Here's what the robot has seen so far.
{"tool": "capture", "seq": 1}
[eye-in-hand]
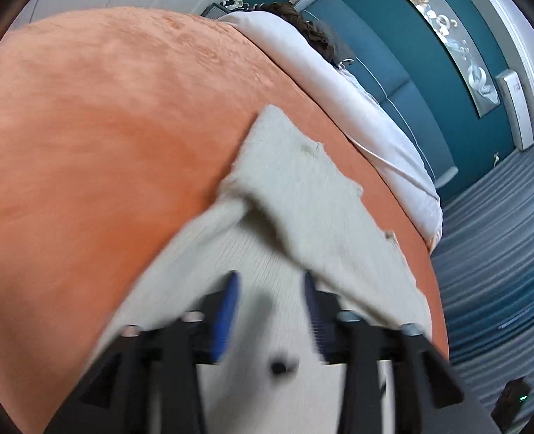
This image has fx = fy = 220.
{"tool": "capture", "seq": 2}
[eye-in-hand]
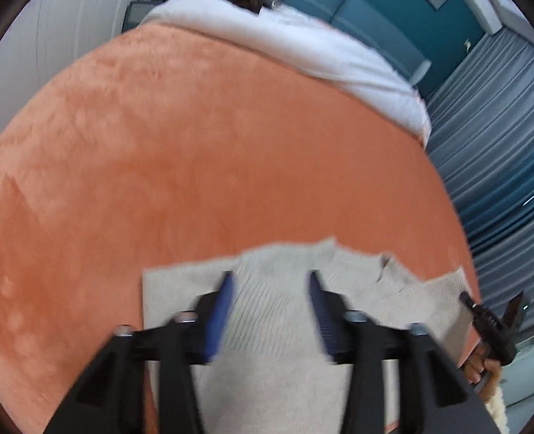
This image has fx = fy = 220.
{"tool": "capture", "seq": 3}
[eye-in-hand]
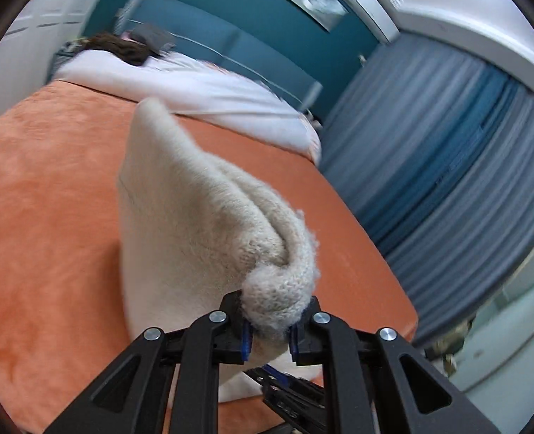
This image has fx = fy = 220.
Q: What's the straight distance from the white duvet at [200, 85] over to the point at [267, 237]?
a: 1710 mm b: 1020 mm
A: b: 1020 mm
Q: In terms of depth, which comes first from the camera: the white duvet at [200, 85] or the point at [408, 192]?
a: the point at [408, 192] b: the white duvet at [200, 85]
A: b: the white duvet at [200, 85]
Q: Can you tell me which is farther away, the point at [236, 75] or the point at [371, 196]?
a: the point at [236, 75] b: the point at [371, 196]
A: b: the point at [371, 196]
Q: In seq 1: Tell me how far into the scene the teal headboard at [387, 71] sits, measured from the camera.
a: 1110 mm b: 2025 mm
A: a: 1110 mm
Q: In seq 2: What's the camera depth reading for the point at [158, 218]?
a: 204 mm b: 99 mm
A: a: 204 mm
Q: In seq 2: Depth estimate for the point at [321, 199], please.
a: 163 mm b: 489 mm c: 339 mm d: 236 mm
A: c: 339 mm
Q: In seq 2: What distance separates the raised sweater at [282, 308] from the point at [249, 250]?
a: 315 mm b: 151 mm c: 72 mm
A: c: 72 mm
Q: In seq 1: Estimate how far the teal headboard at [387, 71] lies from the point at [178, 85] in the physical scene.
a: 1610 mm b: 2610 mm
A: a: 1610 mm
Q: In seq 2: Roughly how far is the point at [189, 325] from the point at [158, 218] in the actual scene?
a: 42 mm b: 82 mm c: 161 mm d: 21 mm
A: c: 161 mm
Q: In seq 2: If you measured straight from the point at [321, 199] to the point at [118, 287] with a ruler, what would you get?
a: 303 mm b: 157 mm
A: a: 303 mm
